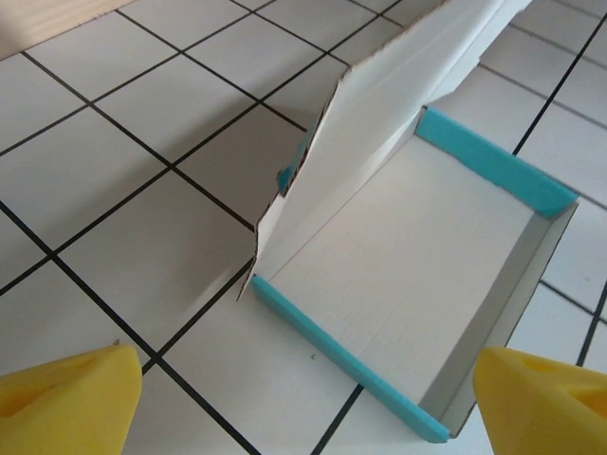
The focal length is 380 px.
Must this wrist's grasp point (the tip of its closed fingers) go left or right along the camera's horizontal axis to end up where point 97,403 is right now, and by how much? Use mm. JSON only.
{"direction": "left", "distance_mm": 43}

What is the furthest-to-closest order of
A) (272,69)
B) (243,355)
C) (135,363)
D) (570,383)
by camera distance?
(272,69), (243,355), (135,363), (570,383)

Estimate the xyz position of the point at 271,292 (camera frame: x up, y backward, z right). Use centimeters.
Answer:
(-3.6, -21.7, -1.7)

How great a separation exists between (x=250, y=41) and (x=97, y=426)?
0.375 metres

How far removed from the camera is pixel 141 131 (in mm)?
300

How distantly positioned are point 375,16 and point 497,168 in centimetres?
23.8

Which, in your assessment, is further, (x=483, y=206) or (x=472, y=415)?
(x=483, y=206)

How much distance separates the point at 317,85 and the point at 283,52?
56 millimetres

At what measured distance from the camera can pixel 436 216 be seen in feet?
0.919

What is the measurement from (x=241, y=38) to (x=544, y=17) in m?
0.364

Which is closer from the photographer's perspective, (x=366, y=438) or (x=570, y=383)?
(x=570, y=383)

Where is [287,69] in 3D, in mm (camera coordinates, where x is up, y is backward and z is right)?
(152, -354, -13)

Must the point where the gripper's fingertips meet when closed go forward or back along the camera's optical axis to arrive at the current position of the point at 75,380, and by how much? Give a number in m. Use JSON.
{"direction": "back", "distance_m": 0.022}

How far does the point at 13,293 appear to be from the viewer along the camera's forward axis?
225 mm

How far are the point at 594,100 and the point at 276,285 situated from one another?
371 millimetres

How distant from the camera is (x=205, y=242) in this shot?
25.4 centimetres

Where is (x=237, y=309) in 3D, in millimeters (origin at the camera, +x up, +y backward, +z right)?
(-49, -232, -40)

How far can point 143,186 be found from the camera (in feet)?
0.896

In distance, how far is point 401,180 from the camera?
296 millimetres

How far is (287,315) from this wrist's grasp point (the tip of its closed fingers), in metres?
0.124

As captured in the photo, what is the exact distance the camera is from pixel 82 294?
22.8 centimetres

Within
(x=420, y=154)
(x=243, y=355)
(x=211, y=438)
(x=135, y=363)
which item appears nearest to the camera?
(x=135, y=363)

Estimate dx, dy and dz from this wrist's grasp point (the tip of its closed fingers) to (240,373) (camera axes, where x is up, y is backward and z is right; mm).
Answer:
(-48, -119, -36)

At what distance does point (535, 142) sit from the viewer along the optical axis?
13.03 inches

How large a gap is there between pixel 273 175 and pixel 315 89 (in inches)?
4.28

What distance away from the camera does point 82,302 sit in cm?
22.5
